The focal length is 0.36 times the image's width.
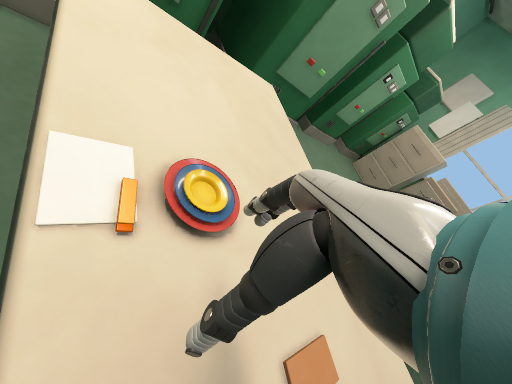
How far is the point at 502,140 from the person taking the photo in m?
3.833

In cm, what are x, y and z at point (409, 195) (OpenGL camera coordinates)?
(5.4, -0.1, -7.1)

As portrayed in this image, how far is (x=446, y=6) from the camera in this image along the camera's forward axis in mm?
2345

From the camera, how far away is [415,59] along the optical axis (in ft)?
9.498

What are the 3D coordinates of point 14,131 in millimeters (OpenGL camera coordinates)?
(-1072, 269, -891)

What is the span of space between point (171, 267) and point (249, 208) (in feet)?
0.679

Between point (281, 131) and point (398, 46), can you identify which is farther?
point (398, 46)

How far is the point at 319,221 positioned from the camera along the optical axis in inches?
3.28

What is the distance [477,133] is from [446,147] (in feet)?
1.624

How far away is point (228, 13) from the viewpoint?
2.484 meters

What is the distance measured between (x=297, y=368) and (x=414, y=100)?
15.835 ft

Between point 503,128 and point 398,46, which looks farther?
point 503,128

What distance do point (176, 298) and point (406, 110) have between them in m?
4.885

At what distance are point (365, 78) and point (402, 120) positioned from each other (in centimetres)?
175.7

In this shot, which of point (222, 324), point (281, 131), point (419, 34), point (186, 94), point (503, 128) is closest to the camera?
point (222, 324)

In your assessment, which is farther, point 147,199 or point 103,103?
point 103,103

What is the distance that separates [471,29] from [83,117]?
712.1cm

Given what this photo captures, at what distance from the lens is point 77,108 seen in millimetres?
345

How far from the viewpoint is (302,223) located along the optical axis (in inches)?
3.34

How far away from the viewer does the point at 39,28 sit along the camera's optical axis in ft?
3.974

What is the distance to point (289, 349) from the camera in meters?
0.387

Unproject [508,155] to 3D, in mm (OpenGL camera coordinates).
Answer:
(4737, 685, -3768)

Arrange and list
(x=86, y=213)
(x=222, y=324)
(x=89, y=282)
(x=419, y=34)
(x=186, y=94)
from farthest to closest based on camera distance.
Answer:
(x=419, y=34), (x=186, y=94), (x=86, y=213), (x=89, y=282), (x=222, y=324)
